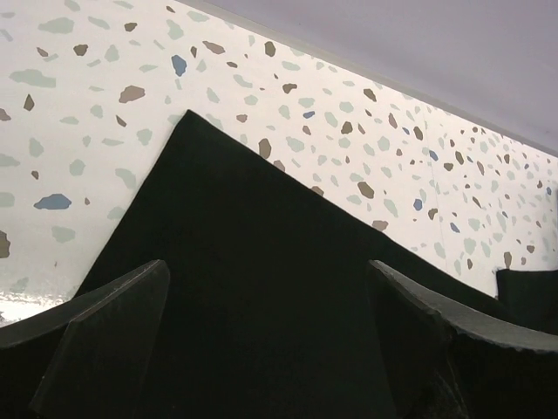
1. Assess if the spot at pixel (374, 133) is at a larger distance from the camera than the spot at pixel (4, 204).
yep
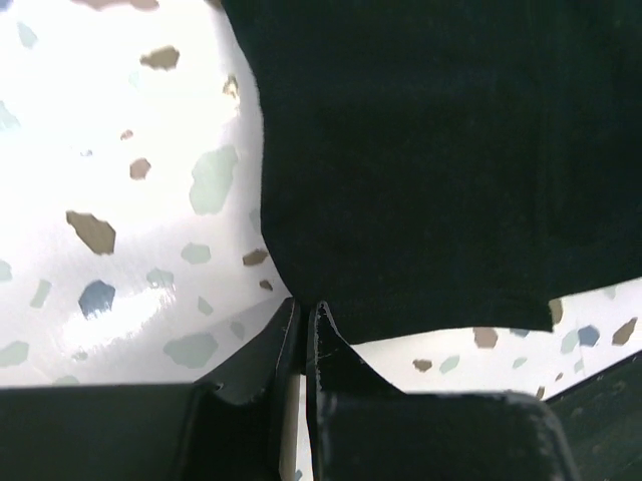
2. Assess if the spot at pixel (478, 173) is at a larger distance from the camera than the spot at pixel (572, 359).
nope
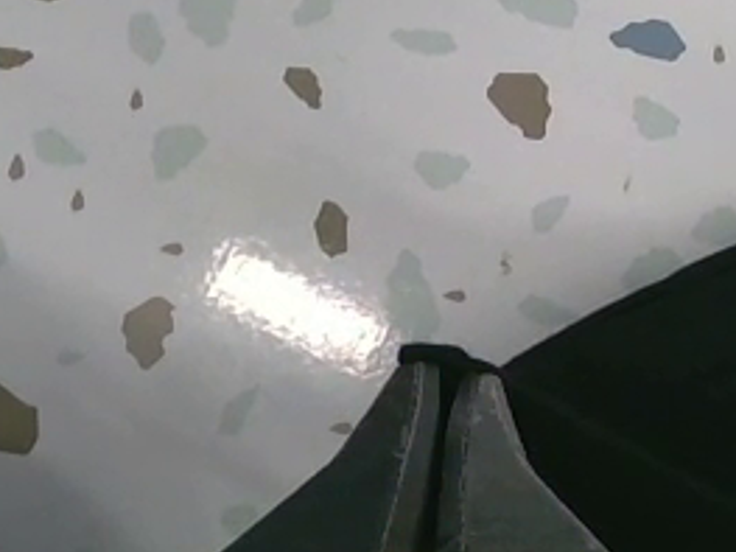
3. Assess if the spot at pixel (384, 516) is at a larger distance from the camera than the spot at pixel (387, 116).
nope
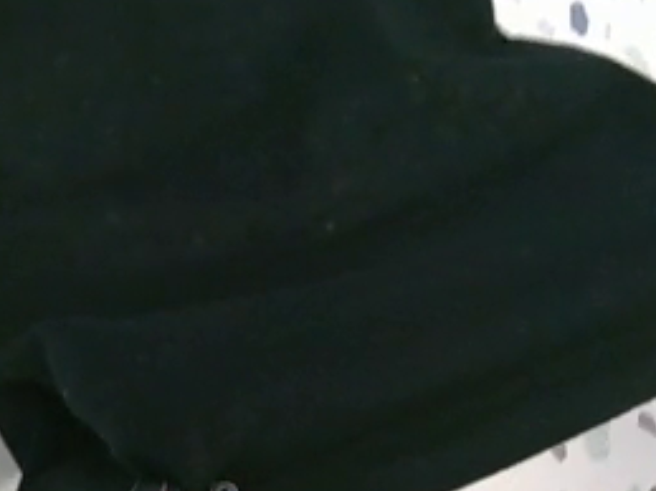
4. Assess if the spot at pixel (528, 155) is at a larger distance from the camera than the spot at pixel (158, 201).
yep
